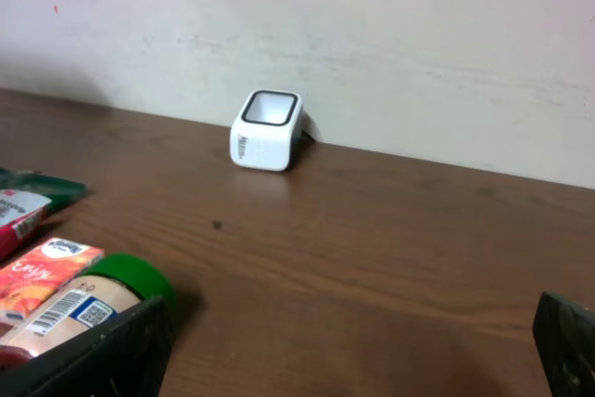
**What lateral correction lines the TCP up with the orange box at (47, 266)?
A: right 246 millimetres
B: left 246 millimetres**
B: left 246 millimetres

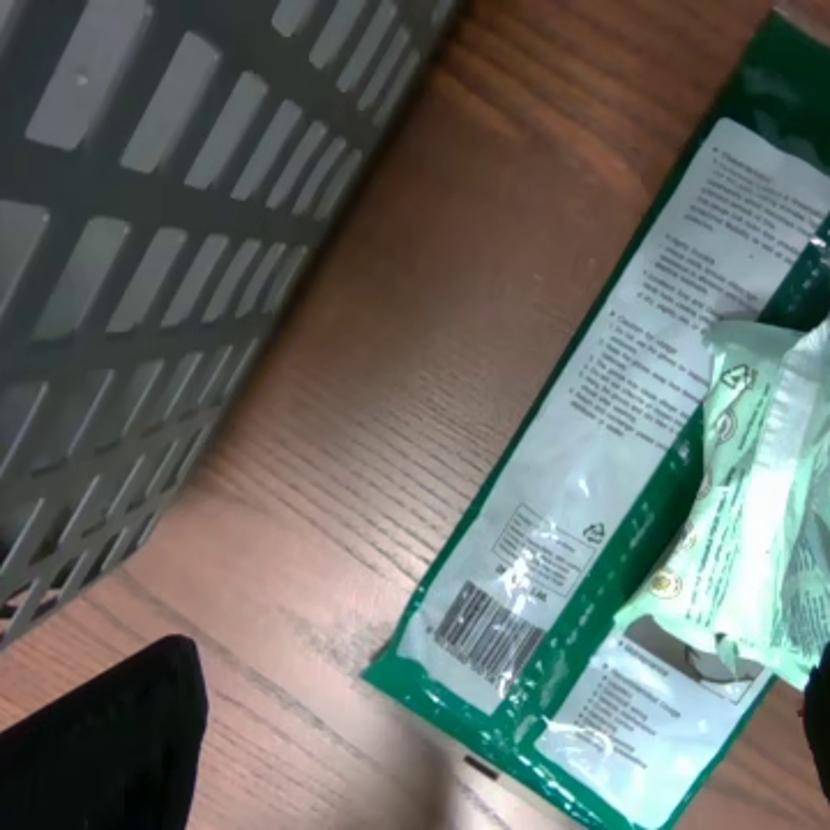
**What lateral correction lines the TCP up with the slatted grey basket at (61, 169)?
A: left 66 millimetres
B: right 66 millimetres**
A: left 66 millimetres

